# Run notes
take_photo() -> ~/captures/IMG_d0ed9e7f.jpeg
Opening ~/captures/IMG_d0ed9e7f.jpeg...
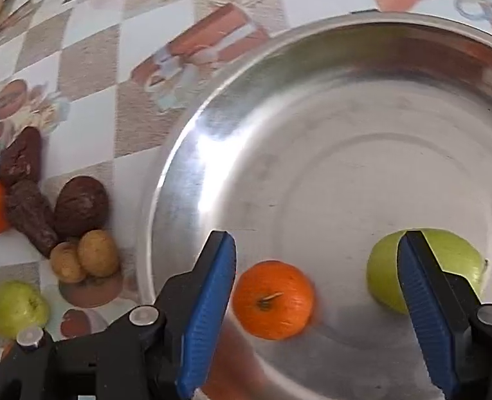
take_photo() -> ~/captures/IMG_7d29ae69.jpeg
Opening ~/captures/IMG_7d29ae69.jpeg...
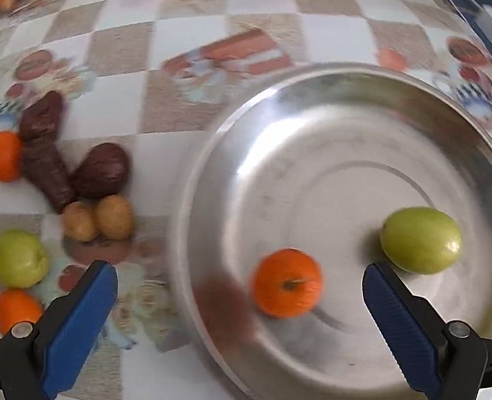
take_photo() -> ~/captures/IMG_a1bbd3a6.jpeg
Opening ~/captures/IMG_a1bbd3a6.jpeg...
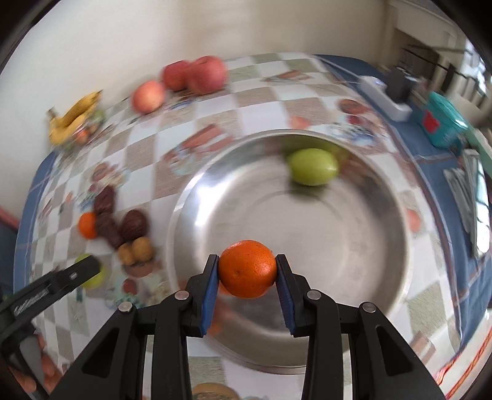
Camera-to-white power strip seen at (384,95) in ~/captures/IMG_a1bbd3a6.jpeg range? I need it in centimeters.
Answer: 22.1 cm
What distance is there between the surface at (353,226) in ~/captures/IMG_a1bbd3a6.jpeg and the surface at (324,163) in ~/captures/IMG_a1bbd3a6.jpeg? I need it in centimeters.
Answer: 7.1 cm
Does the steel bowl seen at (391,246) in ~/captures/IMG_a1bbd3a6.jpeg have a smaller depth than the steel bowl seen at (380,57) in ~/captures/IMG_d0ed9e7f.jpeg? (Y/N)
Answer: Y
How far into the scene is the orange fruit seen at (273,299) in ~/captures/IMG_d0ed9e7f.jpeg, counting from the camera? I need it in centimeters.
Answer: 16.5 cm
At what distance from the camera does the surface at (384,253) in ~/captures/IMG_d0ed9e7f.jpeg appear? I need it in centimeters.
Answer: 17.4 cm
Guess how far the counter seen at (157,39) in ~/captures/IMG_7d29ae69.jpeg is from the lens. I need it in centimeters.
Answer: 24.2 cm
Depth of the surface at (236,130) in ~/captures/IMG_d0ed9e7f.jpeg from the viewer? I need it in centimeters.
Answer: 21.8 cm
